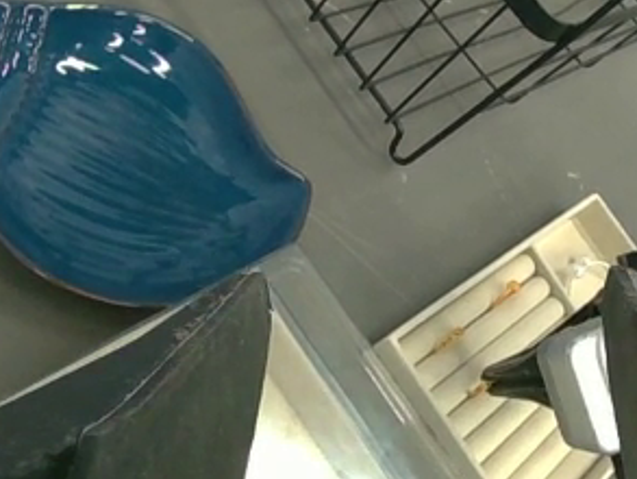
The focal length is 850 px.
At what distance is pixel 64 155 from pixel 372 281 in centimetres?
17.6

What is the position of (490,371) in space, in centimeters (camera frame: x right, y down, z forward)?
(9.0, 6.9, 44.4)

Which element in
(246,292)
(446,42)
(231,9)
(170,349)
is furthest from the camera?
(446,42)

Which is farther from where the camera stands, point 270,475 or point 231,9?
point 231,9

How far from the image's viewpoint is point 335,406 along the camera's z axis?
353mm

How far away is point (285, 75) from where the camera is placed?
52.1cm

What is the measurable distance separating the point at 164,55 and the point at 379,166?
149mm

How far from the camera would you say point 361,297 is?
0.473m

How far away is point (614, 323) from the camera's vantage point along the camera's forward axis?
137 millimetres

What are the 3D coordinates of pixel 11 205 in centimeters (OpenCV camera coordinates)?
(-13.0, -1.5, 38.0)

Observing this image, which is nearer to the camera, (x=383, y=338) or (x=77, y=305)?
(x=77, y=305)

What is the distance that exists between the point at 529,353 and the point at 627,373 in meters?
0.294

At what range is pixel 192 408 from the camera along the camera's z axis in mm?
109

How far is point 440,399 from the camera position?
1.473ft

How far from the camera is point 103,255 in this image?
397 millimetres

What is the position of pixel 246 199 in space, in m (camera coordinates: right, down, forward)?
(-0.035, -0.021, 0.440)

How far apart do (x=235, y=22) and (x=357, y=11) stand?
99mm

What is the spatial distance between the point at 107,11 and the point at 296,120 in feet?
0.411

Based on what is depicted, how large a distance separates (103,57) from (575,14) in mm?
446

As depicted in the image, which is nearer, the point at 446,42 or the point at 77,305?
the point at 77,305

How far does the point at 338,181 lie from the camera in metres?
0.504

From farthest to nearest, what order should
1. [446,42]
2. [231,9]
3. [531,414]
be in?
[446,42] > [231,9] > [531,414]

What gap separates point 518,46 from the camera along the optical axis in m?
0.653
